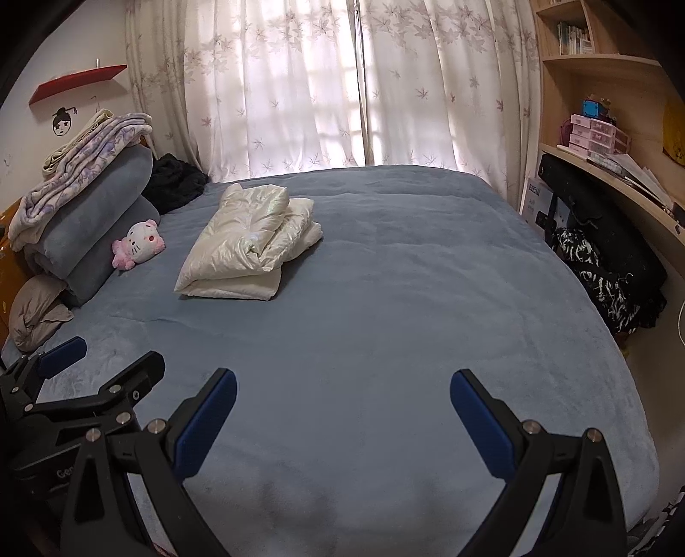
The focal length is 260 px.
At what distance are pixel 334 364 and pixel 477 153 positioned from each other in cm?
125.4

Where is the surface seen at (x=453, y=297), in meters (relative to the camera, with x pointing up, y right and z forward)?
(-0.005, 0.215, 0.488)

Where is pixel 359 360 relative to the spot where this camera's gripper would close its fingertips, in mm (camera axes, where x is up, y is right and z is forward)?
(-66, 23, 271)

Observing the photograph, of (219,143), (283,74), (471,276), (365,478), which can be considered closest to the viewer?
(365,478)

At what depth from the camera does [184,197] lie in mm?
1140

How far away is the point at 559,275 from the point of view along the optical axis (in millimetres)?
503

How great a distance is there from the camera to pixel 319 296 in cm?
52.4

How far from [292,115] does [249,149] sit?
31.4 centimetres

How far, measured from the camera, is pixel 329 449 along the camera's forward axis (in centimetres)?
29.1

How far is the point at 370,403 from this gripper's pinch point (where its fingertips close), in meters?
0.242

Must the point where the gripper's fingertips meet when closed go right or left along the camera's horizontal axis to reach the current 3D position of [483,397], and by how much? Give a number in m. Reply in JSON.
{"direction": "right", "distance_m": 0.053}

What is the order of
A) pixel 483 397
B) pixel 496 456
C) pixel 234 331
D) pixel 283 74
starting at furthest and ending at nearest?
pixel 283 74
pixel 234 331
pixel 483 397
pixel 496 456

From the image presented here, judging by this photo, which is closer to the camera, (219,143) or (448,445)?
(448,445)

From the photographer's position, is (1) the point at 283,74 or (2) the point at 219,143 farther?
(2) the point at 219,143

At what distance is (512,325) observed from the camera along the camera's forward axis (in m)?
0.413

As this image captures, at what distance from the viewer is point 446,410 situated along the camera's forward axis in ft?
1.041

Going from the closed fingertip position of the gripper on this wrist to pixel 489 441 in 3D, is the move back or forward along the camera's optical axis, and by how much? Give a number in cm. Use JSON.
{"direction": "back", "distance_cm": 5.8}

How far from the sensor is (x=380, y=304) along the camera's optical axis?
1.615 feet

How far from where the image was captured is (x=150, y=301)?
0.565 m

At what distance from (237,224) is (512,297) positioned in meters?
0.615

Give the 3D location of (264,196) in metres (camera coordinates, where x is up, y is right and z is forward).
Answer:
(0.239, -0.194, 0.582)

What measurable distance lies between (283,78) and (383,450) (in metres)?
1.515

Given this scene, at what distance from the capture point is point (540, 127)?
0.819 metres

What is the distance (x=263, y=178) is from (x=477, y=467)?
57.60 inches

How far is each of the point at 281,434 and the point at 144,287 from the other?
2.076ft

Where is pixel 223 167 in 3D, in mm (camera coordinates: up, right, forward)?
(768, -734, 1331)

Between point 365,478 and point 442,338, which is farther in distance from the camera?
point 442,338
